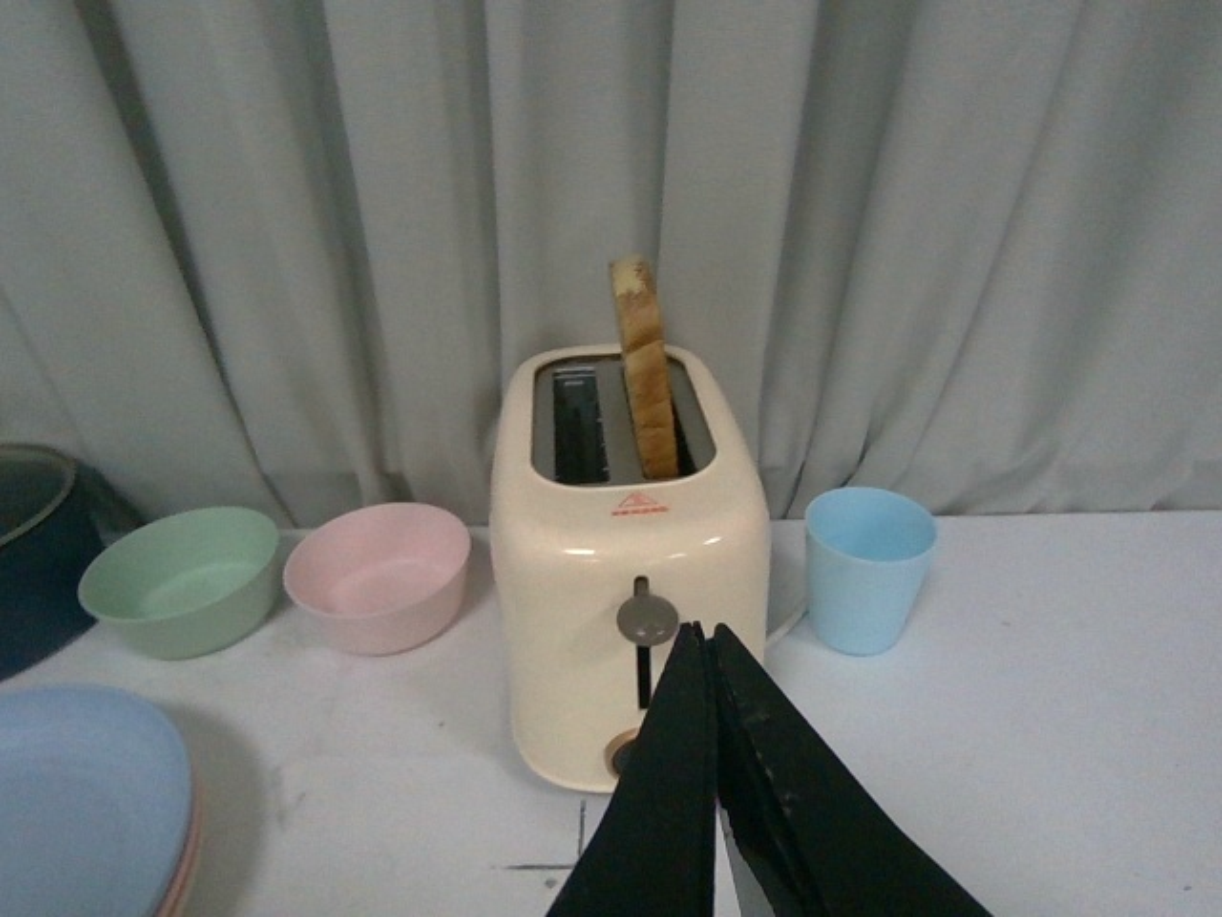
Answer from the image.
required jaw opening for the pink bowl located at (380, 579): 11.4 cm
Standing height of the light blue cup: 8.2 cm
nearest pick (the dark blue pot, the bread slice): the bread slice
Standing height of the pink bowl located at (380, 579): 4.4 cm
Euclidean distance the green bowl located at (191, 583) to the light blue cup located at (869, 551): 47.0 cm
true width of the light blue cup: 6.6 cm
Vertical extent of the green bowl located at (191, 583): 4.3 cm
